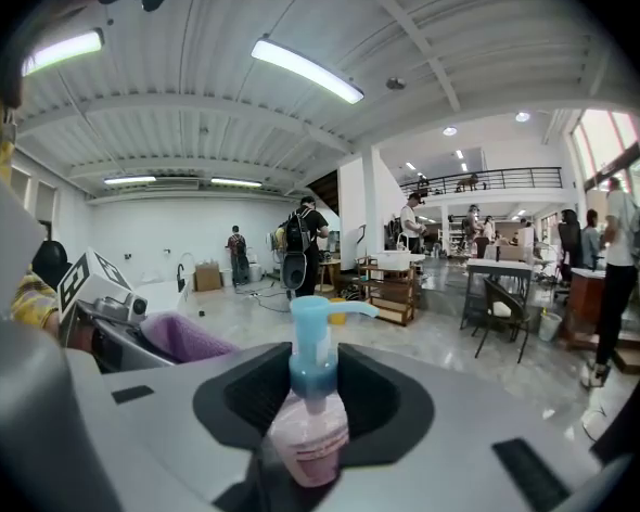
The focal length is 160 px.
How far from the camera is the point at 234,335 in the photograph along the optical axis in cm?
165.2

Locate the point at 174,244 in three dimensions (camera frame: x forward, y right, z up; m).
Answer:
(3.425, -3.822, 0.345)

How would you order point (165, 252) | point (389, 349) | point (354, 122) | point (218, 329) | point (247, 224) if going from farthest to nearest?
point (247, 224)
point (165, 252)
point (354, 122)
point (218, 329)
point (389, 349)

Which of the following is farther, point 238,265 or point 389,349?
point 238,265

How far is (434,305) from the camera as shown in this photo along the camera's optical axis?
1.998 m

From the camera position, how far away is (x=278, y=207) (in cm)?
512.0

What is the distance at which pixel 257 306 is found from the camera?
2583 millimetres

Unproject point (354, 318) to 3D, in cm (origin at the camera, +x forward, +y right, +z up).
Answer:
(204.9, 45.4, -81.9)

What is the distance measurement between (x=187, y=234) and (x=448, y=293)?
567.5cm

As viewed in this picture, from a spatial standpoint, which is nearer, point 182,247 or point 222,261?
point 182,247

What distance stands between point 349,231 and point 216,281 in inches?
140.95

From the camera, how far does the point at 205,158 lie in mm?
2688

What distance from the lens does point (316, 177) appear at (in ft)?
12.497

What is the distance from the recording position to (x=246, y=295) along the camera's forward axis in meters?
3.179

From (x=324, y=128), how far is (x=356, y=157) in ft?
2.794

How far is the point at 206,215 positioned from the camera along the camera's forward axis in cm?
393.6

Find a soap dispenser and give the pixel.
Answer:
(308, 448)

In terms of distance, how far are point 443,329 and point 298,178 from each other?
431.3 centimetres
